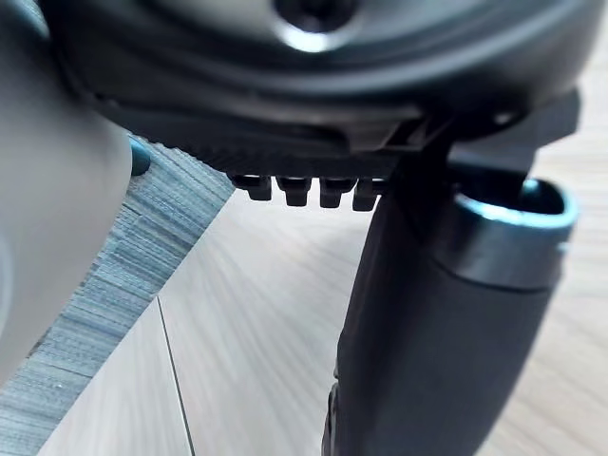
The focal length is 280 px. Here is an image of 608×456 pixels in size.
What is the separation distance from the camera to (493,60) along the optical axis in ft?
0.121

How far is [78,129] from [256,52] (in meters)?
0.067

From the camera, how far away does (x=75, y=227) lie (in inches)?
2.51

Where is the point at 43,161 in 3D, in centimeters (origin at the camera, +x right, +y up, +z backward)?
(-6.5, 1.9, -6.7)

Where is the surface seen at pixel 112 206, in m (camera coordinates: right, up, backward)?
(-0.054, 0.009, -0.075)

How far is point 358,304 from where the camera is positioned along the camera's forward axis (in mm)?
64

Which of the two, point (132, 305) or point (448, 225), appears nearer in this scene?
point (448, 225)

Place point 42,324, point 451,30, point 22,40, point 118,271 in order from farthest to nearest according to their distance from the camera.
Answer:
point 118,271 → point 42,324 → point 22,40 → point 451,30

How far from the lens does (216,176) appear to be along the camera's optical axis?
1.966ft

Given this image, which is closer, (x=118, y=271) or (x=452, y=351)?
(x=452, y=351)

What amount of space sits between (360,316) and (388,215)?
2.3 cm

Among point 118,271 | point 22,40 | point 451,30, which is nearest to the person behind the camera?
point 451,30

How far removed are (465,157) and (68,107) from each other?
0.092 m

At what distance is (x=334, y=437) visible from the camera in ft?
0.239

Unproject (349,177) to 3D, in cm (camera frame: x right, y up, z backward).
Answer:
(0.8, 1.5, -6.8)

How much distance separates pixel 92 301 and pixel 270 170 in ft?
2.090

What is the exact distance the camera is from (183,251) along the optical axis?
59.8 centimetres

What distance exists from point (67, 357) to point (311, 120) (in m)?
0.720

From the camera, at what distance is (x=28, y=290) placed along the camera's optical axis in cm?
7.8

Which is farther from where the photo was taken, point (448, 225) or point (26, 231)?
point (26, 231)

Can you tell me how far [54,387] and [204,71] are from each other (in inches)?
29.62

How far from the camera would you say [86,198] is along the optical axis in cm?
6.3

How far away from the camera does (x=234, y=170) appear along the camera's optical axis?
2.69 inches
